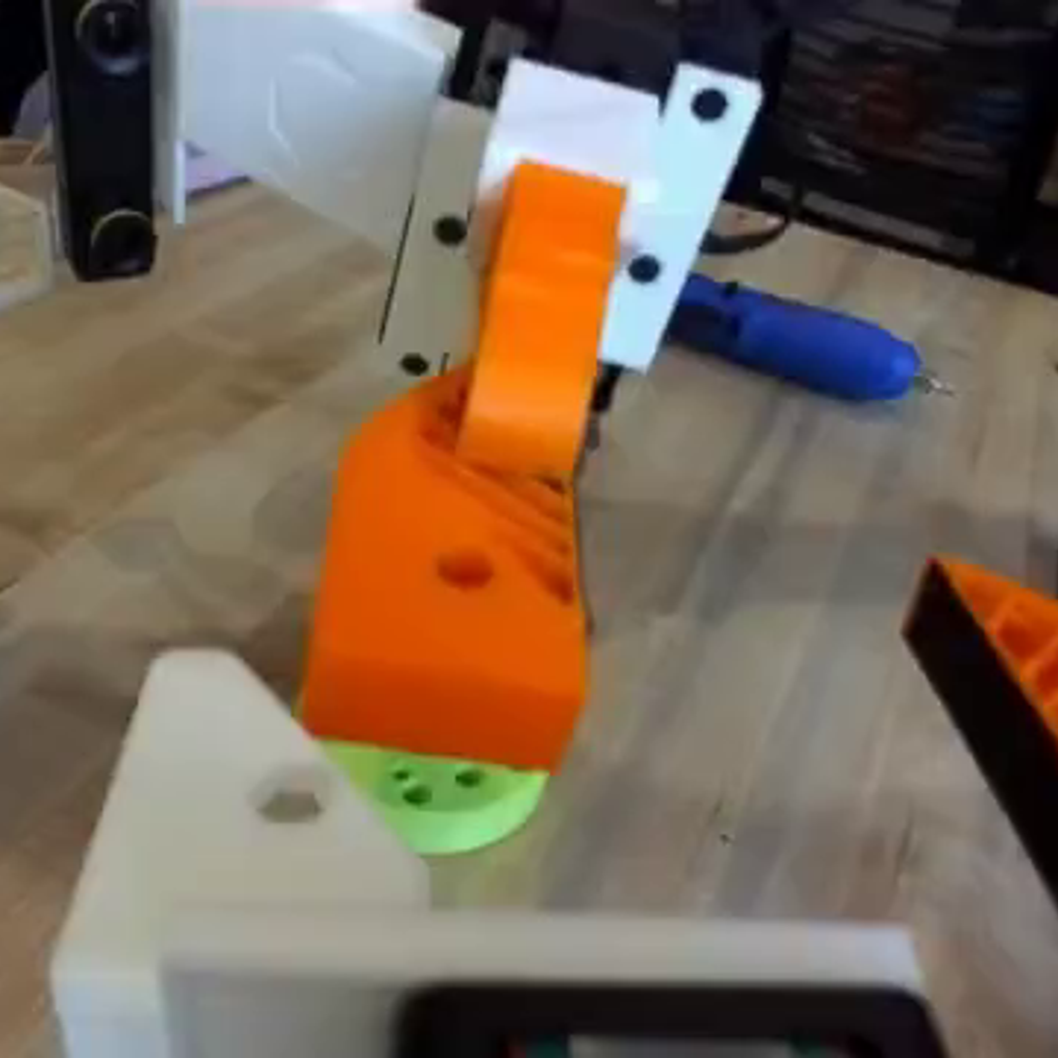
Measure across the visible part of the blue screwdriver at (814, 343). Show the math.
Real size ≈ 4.6 cm
Edges: (802, 382), (826, 310)
Size in the image = √((826 - 802)² + (382 - 310)²) = 76 px
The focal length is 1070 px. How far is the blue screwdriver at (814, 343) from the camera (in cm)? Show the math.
Depth = focal length · real size / size in the image = 1070 · 4.6 / 76 = 64.8 cm
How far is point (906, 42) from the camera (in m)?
1.534
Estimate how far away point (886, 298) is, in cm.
79.7
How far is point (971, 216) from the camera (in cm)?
157.6
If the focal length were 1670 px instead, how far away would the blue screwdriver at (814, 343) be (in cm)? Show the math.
Depth = focal length · real size / size in the image = 1670 · 4.6 / 76 = 101.1 cm
